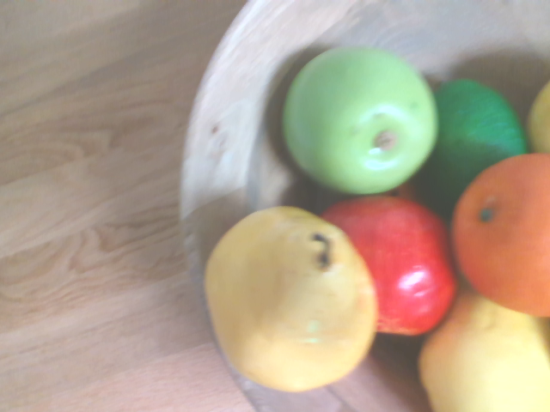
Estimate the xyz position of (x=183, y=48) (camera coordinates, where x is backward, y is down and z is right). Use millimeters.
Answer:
(-386, -113, -68)

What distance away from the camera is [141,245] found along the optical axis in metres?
0.363

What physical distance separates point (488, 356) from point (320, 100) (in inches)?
5.64

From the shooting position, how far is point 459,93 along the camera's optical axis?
29.0 cm

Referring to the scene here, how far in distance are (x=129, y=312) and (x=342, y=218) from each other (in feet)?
0.569

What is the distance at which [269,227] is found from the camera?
0.688 ft

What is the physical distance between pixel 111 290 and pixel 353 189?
0.620ft

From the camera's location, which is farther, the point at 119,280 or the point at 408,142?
the point at 119,280

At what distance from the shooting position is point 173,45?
1.270ft

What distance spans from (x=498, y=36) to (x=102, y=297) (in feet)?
0.994

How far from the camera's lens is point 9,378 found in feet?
1.149

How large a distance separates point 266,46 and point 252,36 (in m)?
0.012

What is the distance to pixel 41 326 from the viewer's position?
356 millimetres

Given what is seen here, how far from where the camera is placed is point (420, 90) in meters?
0.258

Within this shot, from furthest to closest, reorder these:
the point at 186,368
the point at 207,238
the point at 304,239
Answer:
the point at 186,368 → the point at 207,238 → the point at 304,239

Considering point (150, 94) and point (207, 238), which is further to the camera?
point (150, 94)

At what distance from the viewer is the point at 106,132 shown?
1.239 ft

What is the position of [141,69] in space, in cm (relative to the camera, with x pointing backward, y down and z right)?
(-38.5, -9.7, -9.9)

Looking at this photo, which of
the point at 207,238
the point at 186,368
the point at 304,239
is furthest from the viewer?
the point at 186,368

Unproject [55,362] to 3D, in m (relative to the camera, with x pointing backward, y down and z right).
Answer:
(-0.351, 0.108, -0.147)

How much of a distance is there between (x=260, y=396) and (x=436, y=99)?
0.607ft

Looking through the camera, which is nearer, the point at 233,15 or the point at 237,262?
the point at 237,262

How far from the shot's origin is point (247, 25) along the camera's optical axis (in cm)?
26.3
